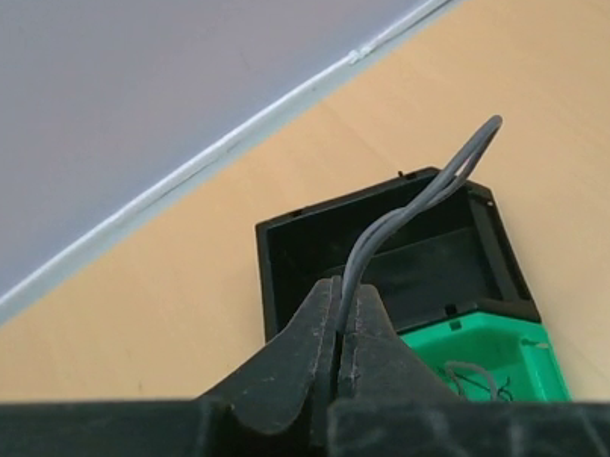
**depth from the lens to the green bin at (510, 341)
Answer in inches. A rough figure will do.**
15 in, roughly.

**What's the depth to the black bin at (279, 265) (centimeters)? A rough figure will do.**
It's 45 cm away.

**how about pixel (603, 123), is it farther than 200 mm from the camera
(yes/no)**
yes

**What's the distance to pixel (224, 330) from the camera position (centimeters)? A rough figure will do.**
About 51 cm.

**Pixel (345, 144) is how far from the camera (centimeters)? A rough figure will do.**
Close to 58 cm.

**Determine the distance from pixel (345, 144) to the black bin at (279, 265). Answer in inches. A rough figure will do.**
Around 7 in, point to point.

